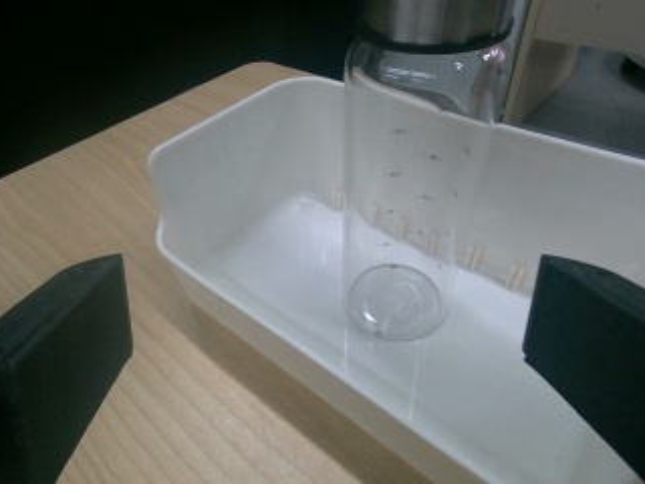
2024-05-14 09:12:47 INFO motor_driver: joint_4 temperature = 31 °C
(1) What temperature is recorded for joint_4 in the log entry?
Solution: 31 °C
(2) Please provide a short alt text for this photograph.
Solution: A clear cylindrical bottle with a metallic top stands in a white container between two dark gripper fingers.
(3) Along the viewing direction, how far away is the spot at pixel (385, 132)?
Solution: 160 mm
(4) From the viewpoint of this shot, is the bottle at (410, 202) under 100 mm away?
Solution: no
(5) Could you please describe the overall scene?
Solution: A transparent bottle with a metallic upper part stands upright inside a white, open container. The container rests on a surface with a light wood-grain finish, and two dark gripper fingers extend into view from the left and right. The upper left of the background is very dark.
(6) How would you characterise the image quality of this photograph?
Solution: The photograph is somewhat dim and soft, with limited fine detail.
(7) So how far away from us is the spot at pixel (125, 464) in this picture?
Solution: 195 mm
